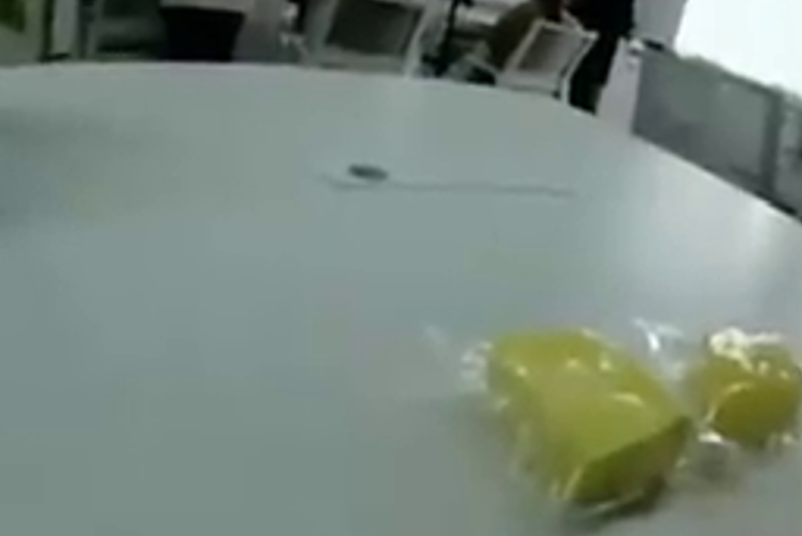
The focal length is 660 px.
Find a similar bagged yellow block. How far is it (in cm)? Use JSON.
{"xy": [603, 427], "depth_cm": 28.3}
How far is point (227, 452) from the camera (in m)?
0.271
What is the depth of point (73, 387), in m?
0.276
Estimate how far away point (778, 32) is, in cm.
460.2
